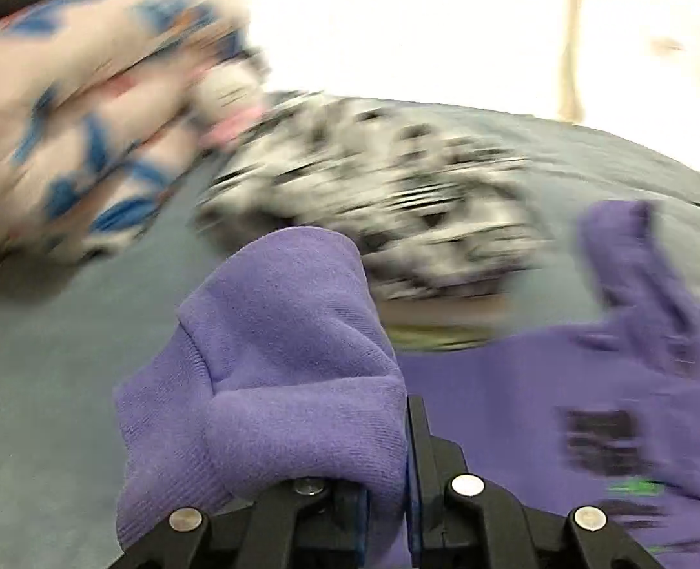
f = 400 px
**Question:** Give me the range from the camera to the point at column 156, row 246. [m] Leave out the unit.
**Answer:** 0.505

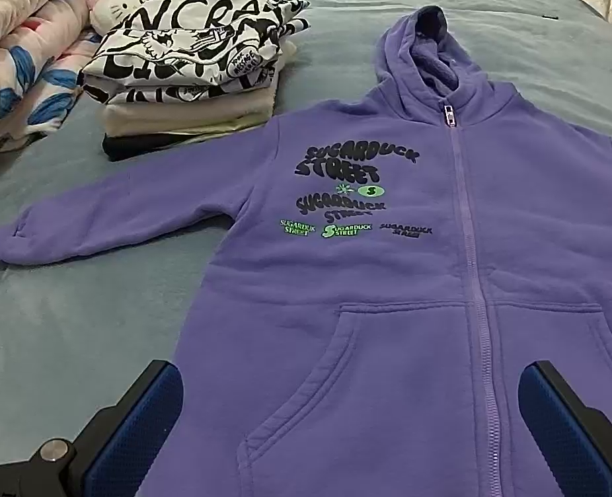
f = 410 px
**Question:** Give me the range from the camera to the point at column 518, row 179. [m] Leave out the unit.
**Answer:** 0.419

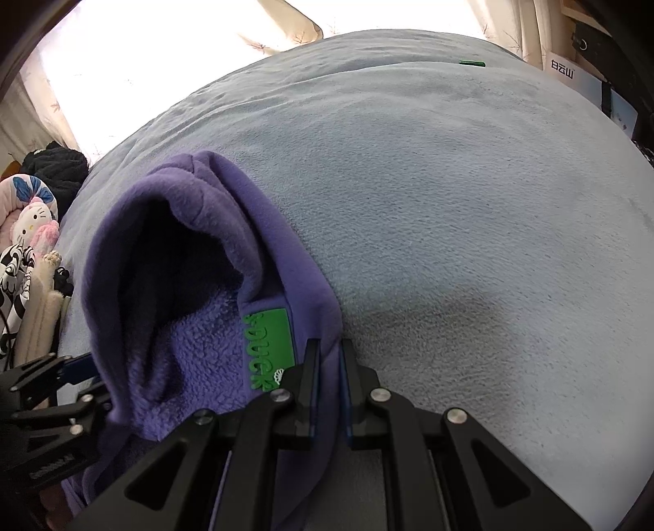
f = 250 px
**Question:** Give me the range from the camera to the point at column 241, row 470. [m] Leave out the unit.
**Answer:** 0.044

